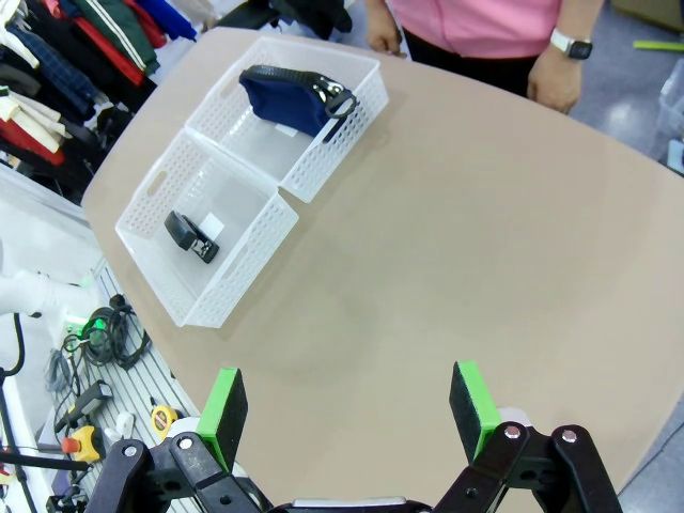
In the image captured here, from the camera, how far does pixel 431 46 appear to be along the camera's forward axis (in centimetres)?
63.3

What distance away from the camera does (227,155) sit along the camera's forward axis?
1.728 ft

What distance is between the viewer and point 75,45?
48.73 inches

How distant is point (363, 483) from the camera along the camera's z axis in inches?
14.64

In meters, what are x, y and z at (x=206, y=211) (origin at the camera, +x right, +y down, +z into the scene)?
(-0.223, -0.086, 0.609)

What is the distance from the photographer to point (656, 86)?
1.16 m

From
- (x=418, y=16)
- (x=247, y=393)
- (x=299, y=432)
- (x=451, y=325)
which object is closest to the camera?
(x=451, y=325)

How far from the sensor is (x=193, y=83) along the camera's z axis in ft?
2.61

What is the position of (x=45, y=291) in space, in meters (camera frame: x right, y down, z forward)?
(-0.732, 0.068, 0.759)

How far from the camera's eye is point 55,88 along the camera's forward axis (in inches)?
53.15

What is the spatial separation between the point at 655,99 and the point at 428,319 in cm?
161.9

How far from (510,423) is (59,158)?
216.8cm

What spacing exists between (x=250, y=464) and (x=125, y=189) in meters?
0.65

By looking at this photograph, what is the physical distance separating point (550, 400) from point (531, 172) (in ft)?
0.82

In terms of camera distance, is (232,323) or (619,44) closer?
(232,323)

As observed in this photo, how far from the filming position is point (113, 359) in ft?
2.58

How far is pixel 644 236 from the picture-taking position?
0.33m

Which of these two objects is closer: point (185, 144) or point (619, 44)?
point (185, 144)

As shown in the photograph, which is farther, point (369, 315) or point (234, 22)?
point (234, 22)

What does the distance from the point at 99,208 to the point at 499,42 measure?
0.91 meters

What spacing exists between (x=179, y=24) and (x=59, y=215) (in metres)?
1.23

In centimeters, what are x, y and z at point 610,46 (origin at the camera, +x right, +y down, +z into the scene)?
(126.3, -102.3, 130.6)

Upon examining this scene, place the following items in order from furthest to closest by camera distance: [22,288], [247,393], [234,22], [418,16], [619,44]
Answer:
1. [234,22]
2. [619,44]
3. [22,288]
4. [418,16]
5. [247,393]
